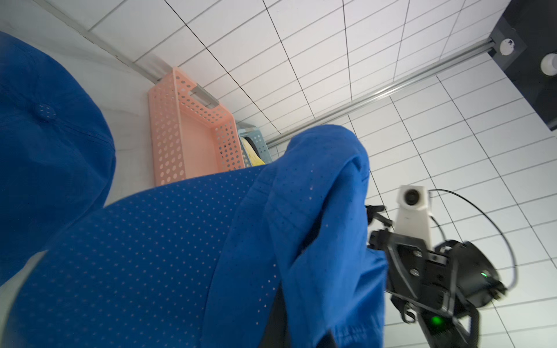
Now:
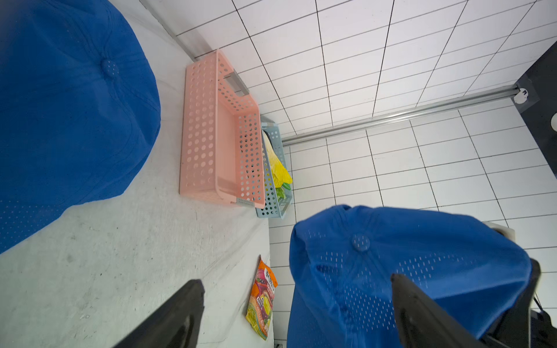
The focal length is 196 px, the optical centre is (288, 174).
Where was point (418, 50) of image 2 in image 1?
[380, 25]
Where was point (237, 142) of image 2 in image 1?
[218, 154]
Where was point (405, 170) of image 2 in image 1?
[393, 147]
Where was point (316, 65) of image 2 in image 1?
[280, 62]
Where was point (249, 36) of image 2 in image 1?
[206, 48]
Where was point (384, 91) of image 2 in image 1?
[356, 72]
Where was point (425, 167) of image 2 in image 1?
[412, 140]
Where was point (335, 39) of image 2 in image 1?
[293, 31]
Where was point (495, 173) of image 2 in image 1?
[483, 132]
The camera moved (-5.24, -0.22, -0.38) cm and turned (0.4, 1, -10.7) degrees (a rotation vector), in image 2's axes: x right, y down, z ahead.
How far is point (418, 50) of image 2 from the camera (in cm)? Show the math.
Same point in image 1: (380, 25)
Lens distortion: small, but non-square pixels can throw off triangulation
Depth by eye ≈ 52.1 cm
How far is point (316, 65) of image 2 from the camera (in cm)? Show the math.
Same point in image 1: (280, 62)
Lens distortion: small, but non-square pixels can throw off triangulation
Depth by eye ≈ 54.1 cm
